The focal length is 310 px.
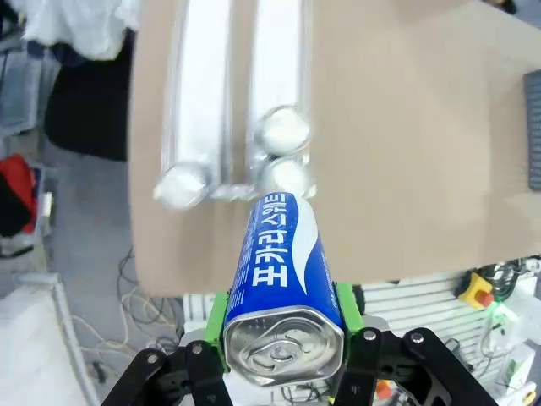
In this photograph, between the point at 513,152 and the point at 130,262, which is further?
the point at 130,262

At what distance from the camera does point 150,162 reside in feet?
1.49

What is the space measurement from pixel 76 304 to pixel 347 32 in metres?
1.68

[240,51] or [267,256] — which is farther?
[240,51]

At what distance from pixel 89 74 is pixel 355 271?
3.340ft

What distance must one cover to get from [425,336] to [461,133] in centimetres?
53.5

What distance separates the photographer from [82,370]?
1.36 meters

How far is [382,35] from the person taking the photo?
453mm

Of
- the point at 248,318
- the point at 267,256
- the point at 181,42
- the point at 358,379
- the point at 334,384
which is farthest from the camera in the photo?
the point at 334,384

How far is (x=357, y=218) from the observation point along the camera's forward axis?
497 mm

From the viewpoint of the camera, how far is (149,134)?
1.471 ft

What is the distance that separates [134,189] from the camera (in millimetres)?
459

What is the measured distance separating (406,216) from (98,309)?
1.51 m

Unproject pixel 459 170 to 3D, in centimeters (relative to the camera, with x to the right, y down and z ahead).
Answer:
(35.5, -7.1, 50.2)

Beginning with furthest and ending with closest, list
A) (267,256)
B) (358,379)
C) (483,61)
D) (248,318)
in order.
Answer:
(483,61), (267,256), (248,318), (358,379)

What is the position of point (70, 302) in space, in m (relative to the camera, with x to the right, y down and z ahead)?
(-1.075, 0.506, 1.349)

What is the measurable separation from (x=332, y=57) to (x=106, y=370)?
6.013ft

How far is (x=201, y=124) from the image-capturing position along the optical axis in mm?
447

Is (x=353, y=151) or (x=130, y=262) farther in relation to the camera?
(x=130, y=262)

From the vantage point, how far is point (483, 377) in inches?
29.57

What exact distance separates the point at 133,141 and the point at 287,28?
1.002 ft

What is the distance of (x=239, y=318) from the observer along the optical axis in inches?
4.20

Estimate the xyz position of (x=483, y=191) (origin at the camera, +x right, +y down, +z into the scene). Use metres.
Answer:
(0.425, -0.033, 0.514)
